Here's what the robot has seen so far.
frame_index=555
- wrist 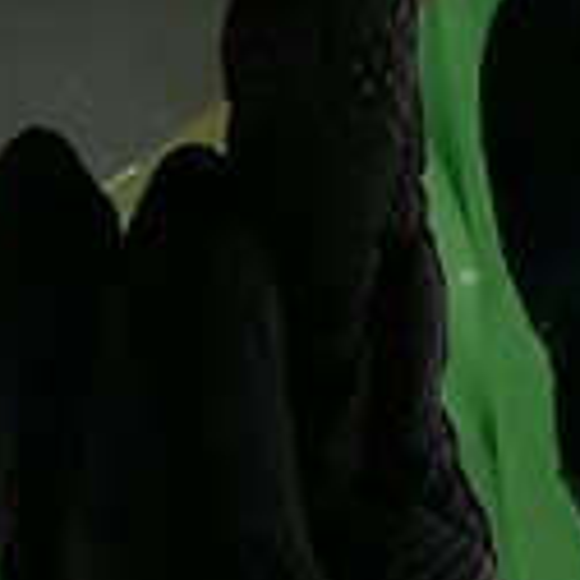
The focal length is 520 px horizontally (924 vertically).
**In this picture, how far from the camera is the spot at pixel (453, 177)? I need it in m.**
around 1.37 m

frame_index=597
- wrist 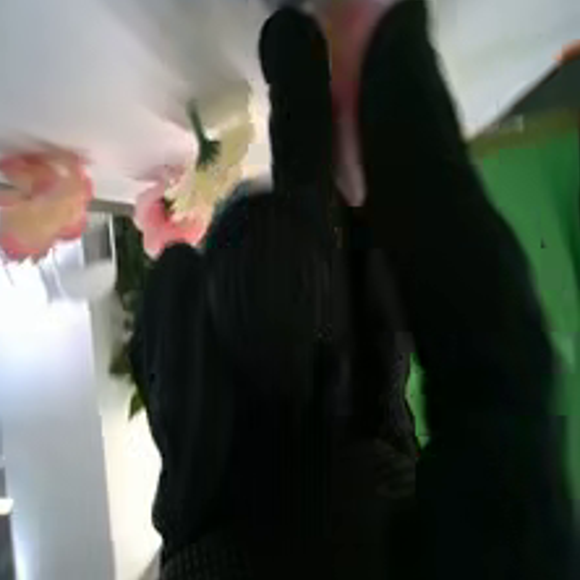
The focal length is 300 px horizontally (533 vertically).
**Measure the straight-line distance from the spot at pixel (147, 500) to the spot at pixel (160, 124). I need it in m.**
around 3.43 m

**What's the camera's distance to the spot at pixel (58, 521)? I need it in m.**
around 2.51 m

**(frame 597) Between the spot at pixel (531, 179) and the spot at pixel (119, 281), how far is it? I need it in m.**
around 2.84 m

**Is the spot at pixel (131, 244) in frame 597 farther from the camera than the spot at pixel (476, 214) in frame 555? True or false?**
true

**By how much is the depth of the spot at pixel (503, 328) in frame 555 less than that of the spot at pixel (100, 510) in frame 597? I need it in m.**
1.16 m

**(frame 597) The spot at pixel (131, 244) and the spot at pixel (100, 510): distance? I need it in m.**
around 1.31 m

